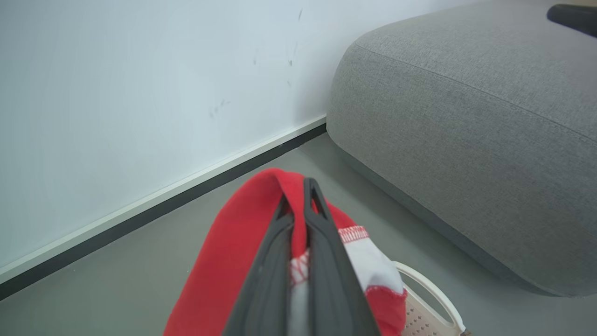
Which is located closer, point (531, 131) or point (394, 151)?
point (531, 131)

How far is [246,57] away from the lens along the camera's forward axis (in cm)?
44.4

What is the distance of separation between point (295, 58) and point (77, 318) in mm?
672

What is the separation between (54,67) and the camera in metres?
0.282

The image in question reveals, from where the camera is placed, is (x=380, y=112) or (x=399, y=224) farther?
(x=399, y=224)

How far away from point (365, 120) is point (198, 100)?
0.327 metres

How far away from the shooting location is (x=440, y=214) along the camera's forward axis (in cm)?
40.2

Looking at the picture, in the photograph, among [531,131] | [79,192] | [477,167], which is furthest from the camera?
[79,192]

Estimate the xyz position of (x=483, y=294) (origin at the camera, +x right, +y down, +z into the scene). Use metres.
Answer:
(0.352, 0.224, 0.414)

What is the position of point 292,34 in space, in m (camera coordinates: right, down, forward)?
(-0.018, -0.308, 0.476)

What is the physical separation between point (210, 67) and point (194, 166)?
21.7 centimetres

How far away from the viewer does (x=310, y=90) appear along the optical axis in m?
0.601

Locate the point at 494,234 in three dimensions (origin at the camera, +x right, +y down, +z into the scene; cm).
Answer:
(30.1, 8.8, 33.8)

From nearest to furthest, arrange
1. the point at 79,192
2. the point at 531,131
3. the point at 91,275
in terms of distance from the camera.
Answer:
the point at 531,131, the point at 79,192, the point at 91,275

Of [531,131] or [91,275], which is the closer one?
[531,131]

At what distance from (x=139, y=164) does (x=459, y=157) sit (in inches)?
22.08

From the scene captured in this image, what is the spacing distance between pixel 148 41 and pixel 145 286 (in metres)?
0.431

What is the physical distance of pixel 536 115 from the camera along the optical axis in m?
0.265

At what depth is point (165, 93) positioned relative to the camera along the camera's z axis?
1.274 ft

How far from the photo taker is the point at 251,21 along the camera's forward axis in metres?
0.411

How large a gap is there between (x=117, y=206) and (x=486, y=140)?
2.150 ft

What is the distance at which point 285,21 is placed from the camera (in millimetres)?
450

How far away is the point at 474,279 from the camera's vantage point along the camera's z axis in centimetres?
43.3
